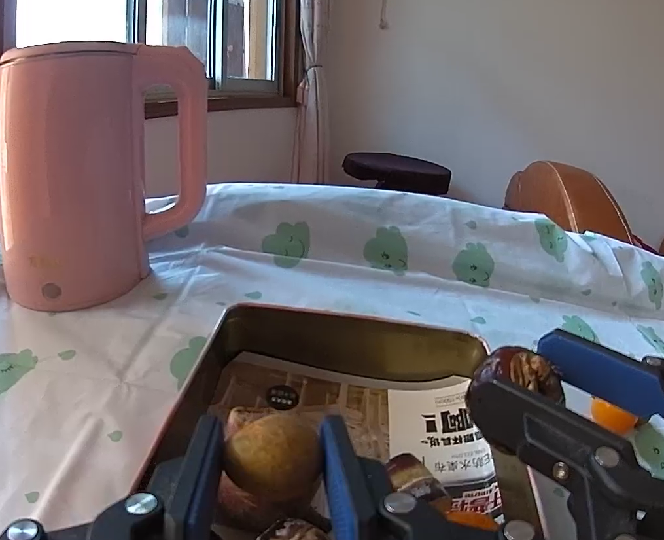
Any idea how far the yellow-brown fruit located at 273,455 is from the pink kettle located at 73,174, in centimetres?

That's roughly 26.2 centimetres.

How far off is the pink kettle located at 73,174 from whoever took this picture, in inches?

9.7 inches from the camera.

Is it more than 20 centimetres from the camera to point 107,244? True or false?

True.

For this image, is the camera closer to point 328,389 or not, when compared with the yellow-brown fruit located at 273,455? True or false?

False.

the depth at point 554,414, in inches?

It's about 3.5 inches away.

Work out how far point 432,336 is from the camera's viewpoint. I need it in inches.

Roughly 8.7 inches from the viewpoint.

